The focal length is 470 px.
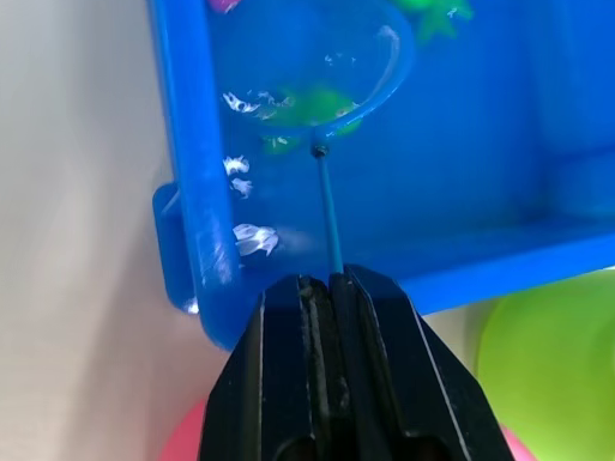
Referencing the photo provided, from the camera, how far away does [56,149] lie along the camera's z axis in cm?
16.2

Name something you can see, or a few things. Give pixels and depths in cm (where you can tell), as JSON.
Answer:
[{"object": "green fish", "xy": [308, 103], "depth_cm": 18.1}, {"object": "net", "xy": [326, 89]}]

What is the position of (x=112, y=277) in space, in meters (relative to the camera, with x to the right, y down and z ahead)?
(-0.071, 0.017, 0.167)

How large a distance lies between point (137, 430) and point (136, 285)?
53 millimetres

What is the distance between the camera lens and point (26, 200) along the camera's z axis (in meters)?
0.157

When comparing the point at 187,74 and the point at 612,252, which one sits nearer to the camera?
the point at 187,74

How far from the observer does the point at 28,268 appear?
156 millimetres

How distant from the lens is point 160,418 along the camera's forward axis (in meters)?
0.172

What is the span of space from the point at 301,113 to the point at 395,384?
13.8 cm

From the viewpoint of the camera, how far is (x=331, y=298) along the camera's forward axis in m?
0.077

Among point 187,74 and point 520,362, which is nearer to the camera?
point 187,74

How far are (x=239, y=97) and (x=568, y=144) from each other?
157 millimetres

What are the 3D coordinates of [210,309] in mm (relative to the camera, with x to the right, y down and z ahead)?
(-22, 18, 106)

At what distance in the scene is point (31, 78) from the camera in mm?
160

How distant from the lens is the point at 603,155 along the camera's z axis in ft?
0.695

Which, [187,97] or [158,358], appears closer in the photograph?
[187,97]

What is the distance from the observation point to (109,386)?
16.5 cm
